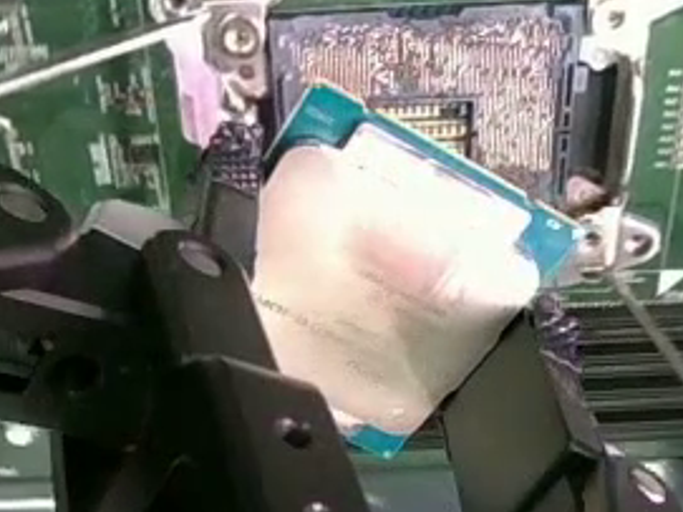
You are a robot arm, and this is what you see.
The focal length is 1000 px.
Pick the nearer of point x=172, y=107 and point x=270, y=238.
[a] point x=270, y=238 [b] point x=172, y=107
[a]
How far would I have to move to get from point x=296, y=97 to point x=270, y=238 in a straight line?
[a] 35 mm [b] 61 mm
[b]
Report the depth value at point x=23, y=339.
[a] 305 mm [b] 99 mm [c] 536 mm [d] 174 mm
[b]
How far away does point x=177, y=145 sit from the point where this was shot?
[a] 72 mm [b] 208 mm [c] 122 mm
[b]
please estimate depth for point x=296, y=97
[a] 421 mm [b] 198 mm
[b]
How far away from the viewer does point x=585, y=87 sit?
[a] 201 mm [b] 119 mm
[a]
